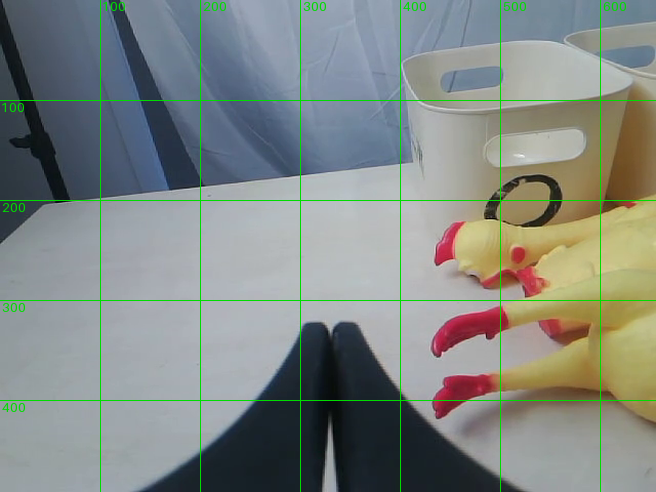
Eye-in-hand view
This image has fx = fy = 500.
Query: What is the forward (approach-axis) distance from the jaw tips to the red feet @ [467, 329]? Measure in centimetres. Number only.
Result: 14.7
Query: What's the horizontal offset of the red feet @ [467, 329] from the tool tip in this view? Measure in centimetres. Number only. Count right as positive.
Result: +7.8
